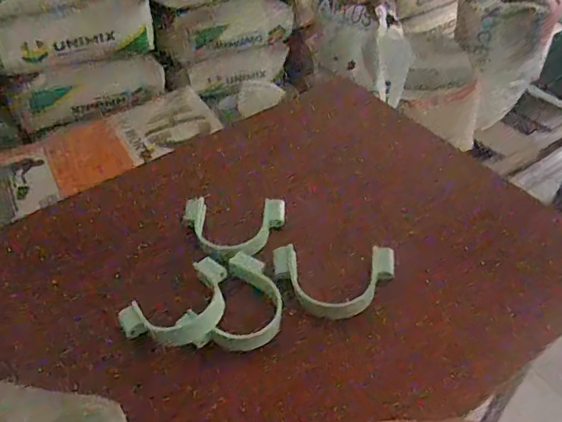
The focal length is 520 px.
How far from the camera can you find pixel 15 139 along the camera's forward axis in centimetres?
118.8

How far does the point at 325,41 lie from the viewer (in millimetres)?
1155

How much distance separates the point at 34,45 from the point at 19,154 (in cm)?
24.7

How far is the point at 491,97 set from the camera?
1635 mm

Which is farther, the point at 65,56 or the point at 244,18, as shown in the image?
the point at 244,18

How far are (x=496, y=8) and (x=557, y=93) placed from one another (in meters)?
0.423

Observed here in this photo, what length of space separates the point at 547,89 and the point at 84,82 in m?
1.415

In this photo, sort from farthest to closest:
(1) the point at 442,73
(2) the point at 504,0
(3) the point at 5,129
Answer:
(1) the point at 442,73
(2) the point at 504,0
(3) the point at 5,129

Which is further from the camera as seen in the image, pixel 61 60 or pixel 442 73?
pixel 442 73

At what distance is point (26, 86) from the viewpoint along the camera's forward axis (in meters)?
1.169

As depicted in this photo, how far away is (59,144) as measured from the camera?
1.181 m

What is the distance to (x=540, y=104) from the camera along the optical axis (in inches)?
67.17

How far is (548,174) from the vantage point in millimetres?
1773

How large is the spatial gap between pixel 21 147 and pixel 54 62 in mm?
211

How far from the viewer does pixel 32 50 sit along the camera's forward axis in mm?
1150

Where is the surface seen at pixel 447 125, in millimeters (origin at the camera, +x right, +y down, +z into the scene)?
(552, -283, 1717)

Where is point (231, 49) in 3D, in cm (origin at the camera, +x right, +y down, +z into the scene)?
(-12.9, -41.9, 134.0)

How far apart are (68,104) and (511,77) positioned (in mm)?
1310

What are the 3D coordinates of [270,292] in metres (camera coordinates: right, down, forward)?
(-0.011, 0.082, 0.520)

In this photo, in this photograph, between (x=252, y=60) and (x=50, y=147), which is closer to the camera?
(x=50, y=147)

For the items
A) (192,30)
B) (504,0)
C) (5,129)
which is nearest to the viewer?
(5,129)

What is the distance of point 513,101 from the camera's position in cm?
172.4

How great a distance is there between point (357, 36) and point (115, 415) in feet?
2.990
